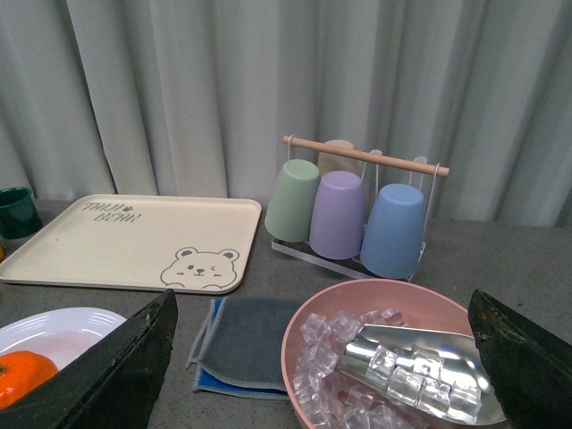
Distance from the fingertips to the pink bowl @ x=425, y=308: 320mm.
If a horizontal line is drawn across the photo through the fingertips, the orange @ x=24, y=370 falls below it.
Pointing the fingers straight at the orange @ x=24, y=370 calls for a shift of 258mm left and 224mm down.
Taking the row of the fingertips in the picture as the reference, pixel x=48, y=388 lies below it.
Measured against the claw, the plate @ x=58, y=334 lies left.
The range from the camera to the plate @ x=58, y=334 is 420mm.
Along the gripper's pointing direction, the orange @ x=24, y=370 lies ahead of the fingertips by 142mm.
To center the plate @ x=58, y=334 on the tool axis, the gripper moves 281mm left and 260mm down.
